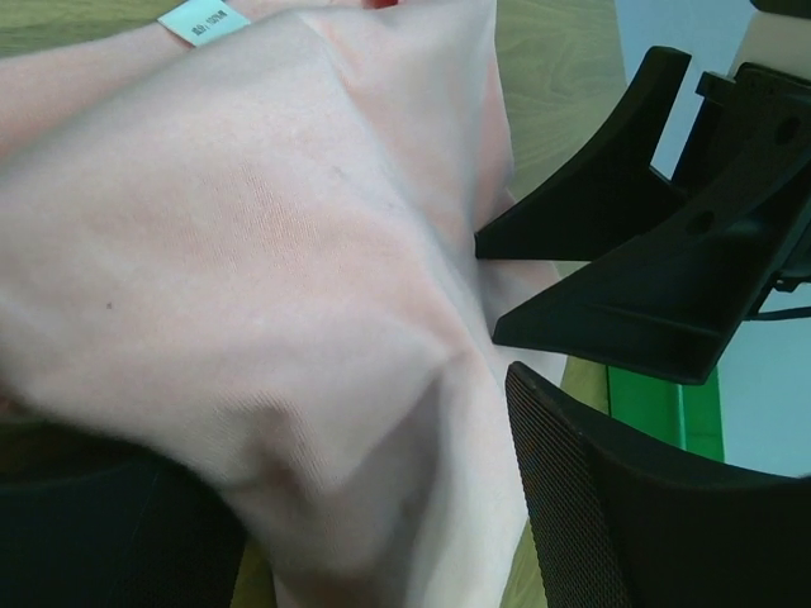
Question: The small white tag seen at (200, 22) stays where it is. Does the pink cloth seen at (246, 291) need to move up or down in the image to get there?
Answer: Up

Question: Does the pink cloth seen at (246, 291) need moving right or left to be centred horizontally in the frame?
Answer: Right

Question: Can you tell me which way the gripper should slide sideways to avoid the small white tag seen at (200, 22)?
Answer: Right

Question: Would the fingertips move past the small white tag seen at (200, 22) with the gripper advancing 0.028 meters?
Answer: Nope

